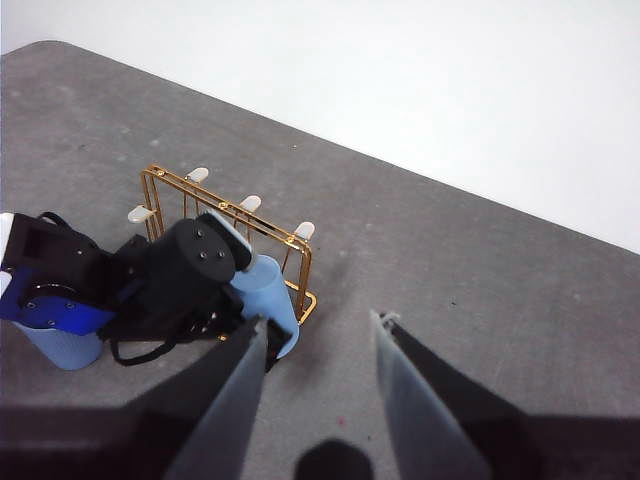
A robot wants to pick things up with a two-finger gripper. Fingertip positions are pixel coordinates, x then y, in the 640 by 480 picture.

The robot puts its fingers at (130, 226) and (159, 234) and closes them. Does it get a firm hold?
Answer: Yes

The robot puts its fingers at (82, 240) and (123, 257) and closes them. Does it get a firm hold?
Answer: No

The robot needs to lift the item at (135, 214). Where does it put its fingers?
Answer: [[130, 223], [157, 238]]

